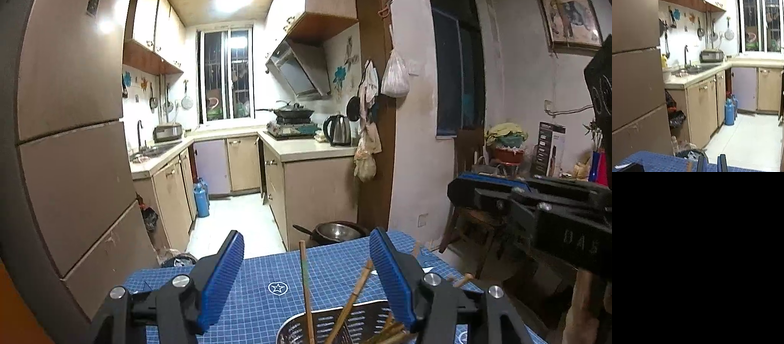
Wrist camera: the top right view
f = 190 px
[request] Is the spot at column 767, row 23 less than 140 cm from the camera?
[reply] nope
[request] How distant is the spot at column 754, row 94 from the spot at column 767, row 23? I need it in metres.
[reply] The distance is about 1.275 m.
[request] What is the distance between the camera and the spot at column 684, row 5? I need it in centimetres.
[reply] About 248.4 cm from the camera.
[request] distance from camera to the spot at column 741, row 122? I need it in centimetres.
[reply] Depth: 263.6 cm.
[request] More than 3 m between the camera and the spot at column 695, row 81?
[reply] nope
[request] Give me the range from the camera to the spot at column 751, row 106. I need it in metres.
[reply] Estimated at 2.856 m.
